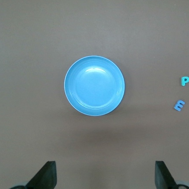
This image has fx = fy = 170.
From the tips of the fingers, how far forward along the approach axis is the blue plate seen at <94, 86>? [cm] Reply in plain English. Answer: In the gripper's forward direction, the gap from the tips to the blue plate seen at <94, 86> measures 41.2 cm.
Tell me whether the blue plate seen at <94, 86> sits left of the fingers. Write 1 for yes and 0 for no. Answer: 1
